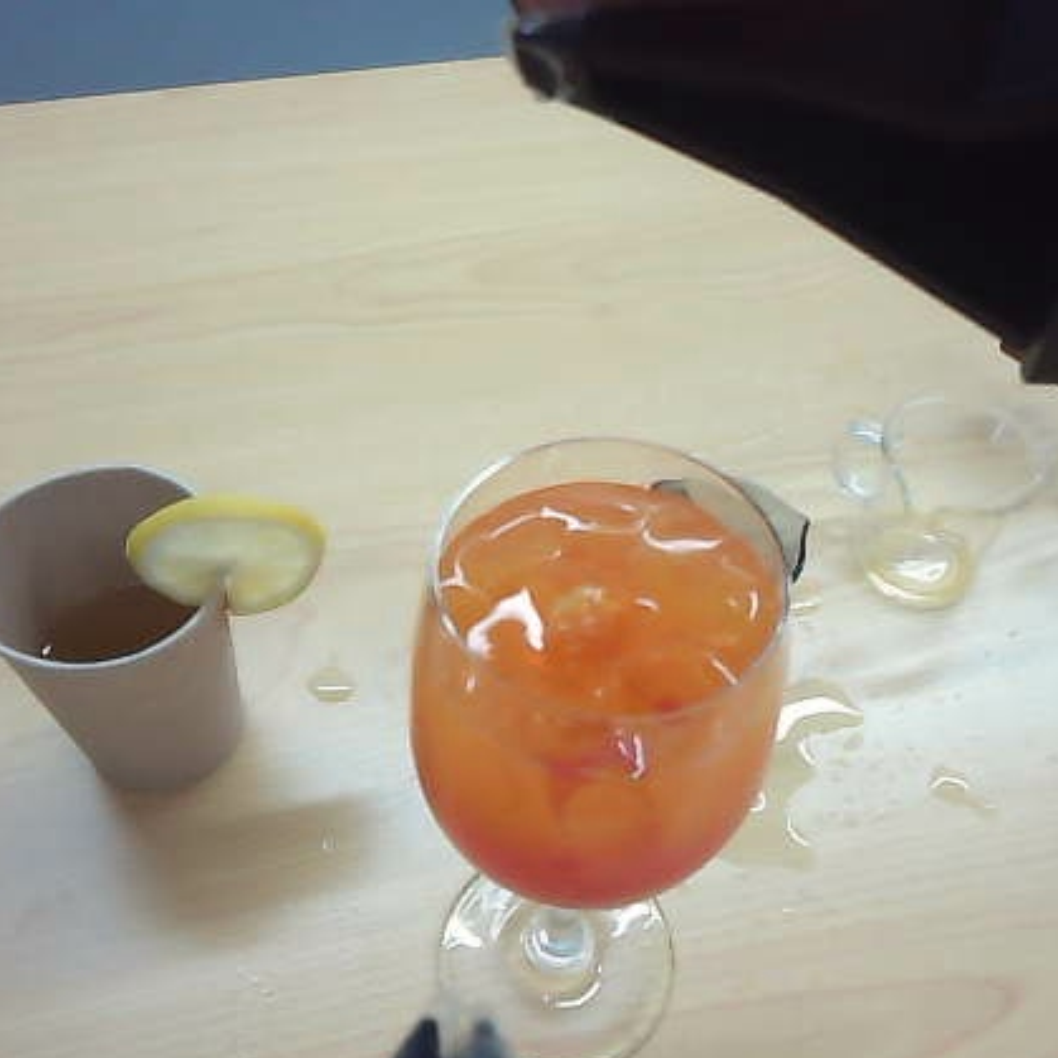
Input: How long is the lemon slice physically (centimetres)? Answer in JSON.
Output: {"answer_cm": 5.3}
